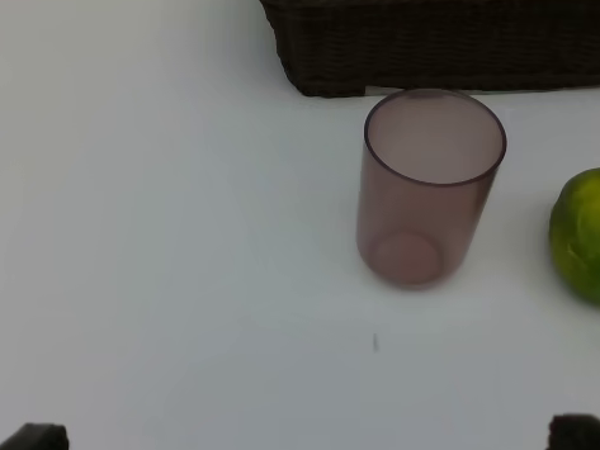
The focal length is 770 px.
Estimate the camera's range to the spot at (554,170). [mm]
503 mm
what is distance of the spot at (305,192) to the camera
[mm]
486 mm
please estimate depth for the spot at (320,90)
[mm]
534 mm
